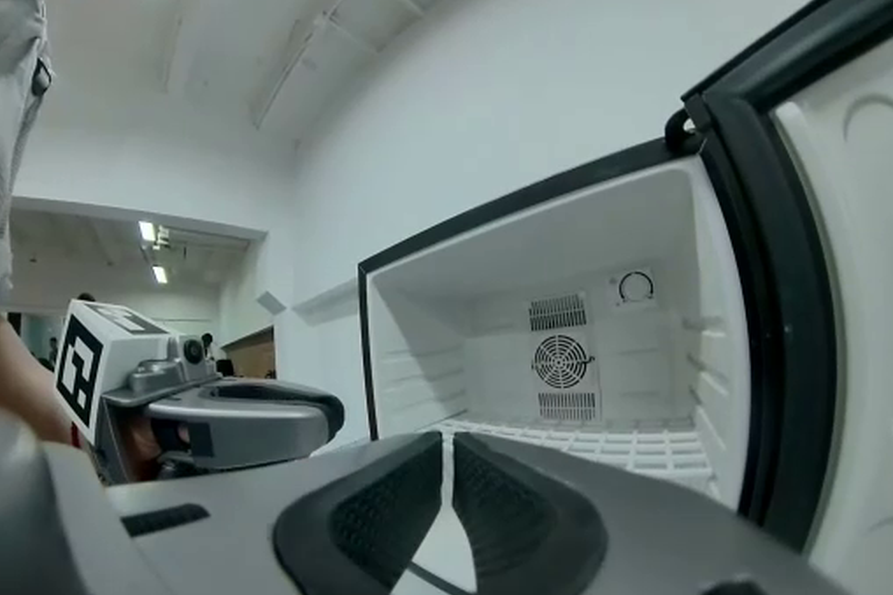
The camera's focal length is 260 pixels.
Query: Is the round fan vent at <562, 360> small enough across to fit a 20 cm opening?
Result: Yes
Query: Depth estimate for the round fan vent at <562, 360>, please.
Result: Roughly 377 mm
